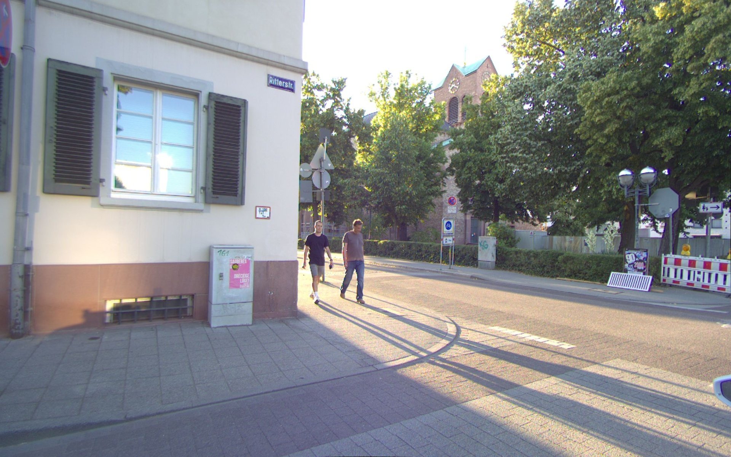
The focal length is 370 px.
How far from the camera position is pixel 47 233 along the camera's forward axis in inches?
187

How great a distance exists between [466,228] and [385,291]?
56.6 metres

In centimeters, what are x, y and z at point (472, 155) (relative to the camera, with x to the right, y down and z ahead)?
(1090, -759, 3911)

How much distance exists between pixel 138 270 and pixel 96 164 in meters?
1.47

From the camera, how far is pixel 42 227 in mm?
4758

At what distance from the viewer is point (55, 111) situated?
470cm

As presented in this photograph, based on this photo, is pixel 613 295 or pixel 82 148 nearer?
pixel 82 148

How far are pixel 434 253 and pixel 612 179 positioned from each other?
28.5 ft

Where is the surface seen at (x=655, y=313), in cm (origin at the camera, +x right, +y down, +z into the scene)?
(563, 155, 735)

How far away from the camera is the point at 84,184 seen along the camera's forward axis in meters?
4.91

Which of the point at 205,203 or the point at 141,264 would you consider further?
the point at 205,203

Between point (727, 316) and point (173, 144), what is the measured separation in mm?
10664

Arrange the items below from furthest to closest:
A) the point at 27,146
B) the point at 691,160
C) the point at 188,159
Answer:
the point at 691,160 → the point at 188,159 → the point at 27,146

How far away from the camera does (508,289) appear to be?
409 inches

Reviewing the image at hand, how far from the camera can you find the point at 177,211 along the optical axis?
5538mm

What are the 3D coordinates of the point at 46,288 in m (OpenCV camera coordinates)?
(-4.08, 0.70, 4.75)

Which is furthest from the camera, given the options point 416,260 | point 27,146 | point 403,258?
point 403,258

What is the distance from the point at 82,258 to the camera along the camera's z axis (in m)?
4.96

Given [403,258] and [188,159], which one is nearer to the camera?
[188,159]

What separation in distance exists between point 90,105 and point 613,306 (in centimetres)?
1021

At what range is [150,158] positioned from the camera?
18.0 feet

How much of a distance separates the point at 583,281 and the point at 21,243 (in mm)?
14265

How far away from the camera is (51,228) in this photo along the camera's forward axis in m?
4.79
